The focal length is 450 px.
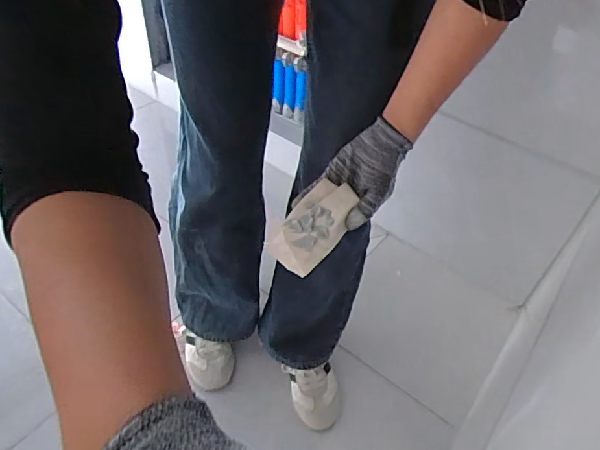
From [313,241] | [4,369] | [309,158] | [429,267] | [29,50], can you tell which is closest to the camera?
[29,50]

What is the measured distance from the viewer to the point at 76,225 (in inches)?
9.77

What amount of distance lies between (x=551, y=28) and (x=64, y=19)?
2.610 feet

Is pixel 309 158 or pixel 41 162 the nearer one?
pixel 41 162

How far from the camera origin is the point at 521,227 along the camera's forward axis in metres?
1.032

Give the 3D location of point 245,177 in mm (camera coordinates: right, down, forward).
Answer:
(-76, -67, 630)

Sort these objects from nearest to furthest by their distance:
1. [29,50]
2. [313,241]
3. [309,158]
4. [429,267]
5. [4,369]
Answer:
[29,50] < [313,241] < [309,158] < [4,369] < [429,267]

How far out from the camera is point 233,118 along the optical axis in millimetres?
570

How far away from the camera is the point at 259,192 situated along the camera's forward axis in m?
0.686

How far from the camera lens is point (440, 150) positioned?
113.7cm

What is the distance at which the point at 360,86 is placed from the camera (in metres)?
0.537

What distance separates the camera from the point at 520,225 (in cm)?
103.4

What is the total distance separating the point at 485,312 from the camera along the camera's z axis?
1.056m

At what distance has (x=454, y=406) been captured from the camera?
100.9 cm

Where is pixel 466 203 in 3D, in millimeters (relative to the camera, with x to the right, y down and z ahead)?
(418, -53, 1110)

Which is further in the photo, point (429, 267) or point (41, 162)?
point (429, 267)

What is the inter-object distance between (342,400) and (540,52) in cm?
74.2

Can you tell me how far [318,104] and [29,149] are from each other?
374 mm

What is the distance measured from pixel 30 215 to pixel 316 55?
0.421m

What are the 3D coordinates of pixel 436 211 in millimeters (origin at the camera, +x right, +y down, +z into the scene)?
(353, -34, 1150)

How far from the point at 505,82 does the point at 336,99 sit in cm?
46.8

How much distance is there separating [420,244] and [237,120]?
73.0 centimetres

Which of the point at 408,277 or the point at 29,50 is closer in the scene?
the point at 29,50
